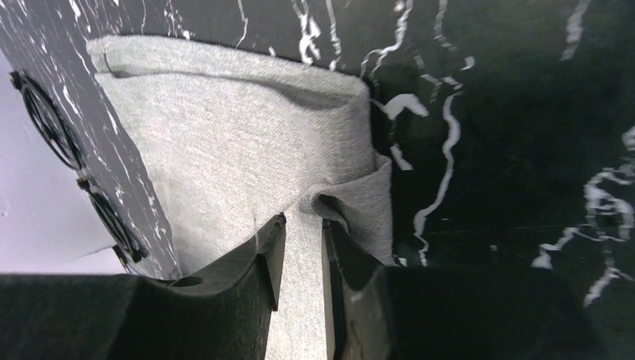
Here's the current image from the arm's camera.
Question: Find the depth of the surface at (522, 61).
Answer: Approx. 84 mm.

Question: What depth would a depth sensor at the camera report for the surface at (276, 195)?
Answer: Approx. 185 mm.

Question: Where along the depth axis is the surface at (579, 139), counting from the camera?
Answer: Approx. 83 mm.

Question: Quick check: how far is the surface at (197, 52) from the surface at (522, 61)?
Answer: Approx. 150 mm.

Question: Estimate how far the surface at (392, 156) lies from the surface at (582, 215) in the physical scene.
Answer: Approx. 60 mm.

Question: Distance between the surface at (99, 151) and the surface at (579, 139) please
Answer: Approx. 495 mm.

Question: What's the camera's distance to the surface at (392, 156)?
Answer: Approx. 125 mm.

Question: Please report the distance between the lens and the surface at (99, 151).
Answer: Approx. 424 mm.

